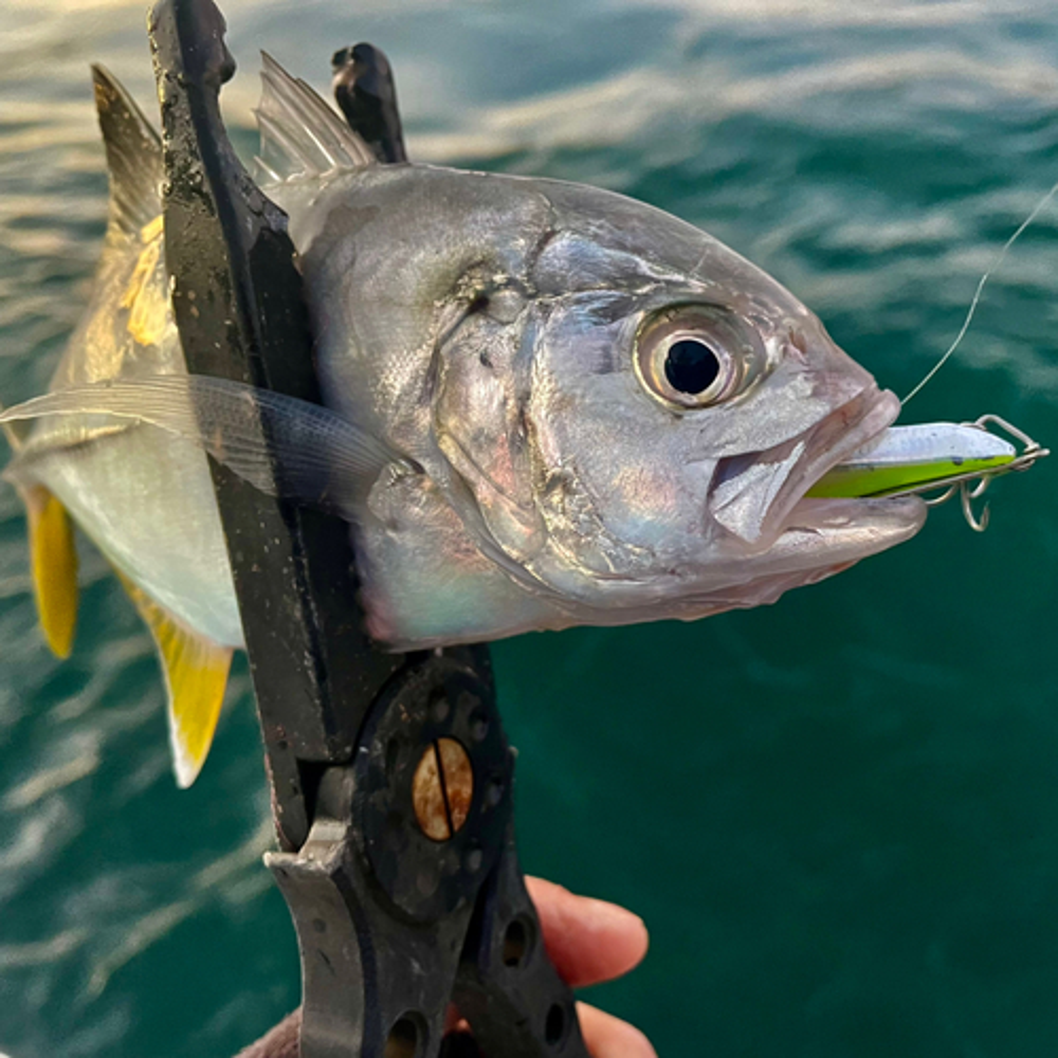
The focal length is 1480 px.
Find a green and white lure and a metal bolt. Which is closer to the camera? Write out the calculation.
Green and white lure: pixel (934, 464), depth ≈ 21.8 cm
Metal bolt: pixel (443, 790), depth ≈ 24.0 cm
Comparison: 21.8 < 24.0
Closer to the camera: green and white lure
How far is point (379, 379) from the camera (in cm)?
22.6
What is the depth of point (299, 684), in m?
0.222
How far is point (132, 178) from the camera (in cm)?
29.3
